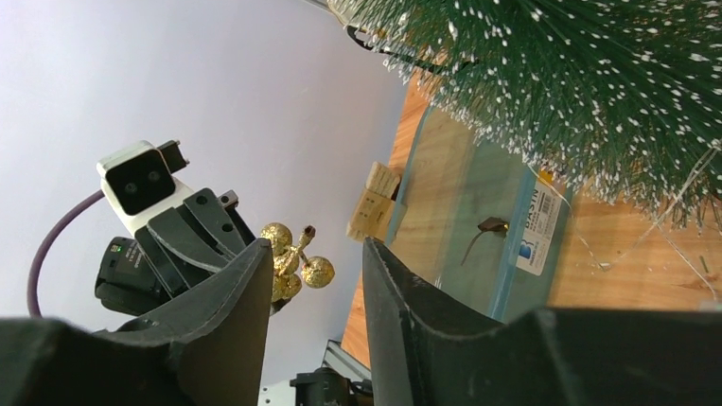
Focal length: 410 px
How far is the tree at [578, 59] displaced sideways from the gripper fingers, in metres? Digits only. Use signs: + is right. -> 0.084
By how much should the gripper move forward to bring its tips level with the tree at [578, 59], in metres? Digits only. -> 0.029
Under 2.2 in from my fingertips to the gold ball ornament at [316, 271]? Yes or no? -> yes
